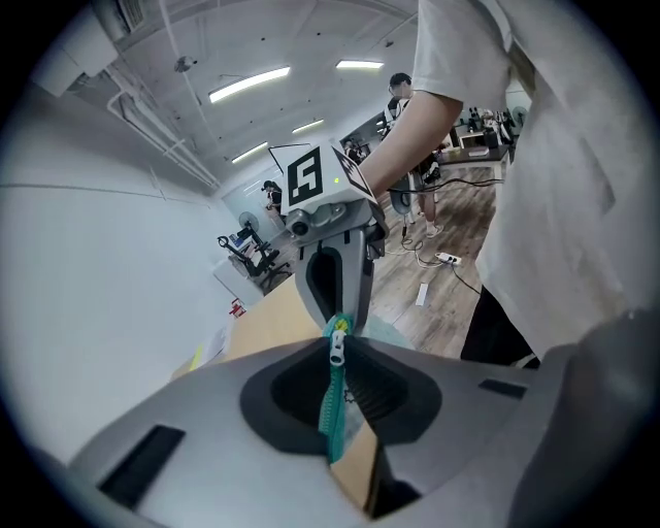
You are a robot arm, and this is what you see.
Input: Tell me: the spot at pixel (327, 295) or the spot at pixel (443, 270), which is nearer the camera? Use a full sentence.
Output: Looking at the spot at pixel (327, 295) and the spot at pixel (443, 270), what sits nearer the lens is the spot at pixel (327, 295).
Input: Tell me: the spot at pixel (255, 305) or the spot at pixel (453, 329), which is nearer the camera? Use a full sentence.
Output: Looking at the spot at pixel (255, 305) and the spot at pixel (453, 329), what sits nearer the lens is the spot at pixel (255, 305).
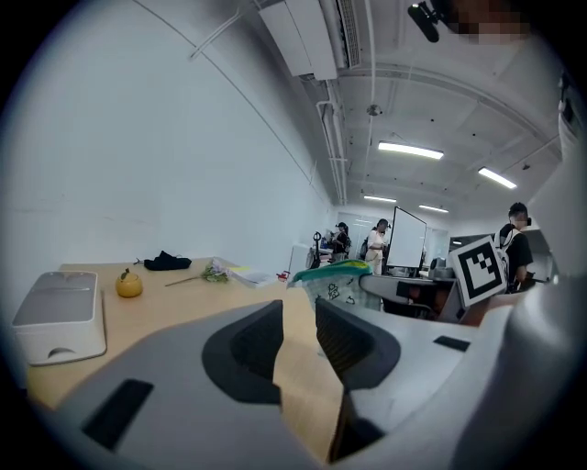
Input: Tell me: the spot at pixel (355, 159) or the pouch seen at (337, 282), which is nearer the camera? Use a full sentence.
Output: Looking at the spot at pixel (355, 159) and the pouch seen at (337, 282), what sits nearer the lens is the pouch seen at (337, 282).
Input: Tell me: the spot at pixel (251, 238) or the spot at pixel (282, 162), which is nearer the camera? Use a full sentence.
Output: Looking at the spot at pixel (251, 238) and the spot at pixel (282, 162), what sits nearer the lens is the spot at pixel (251, 238).
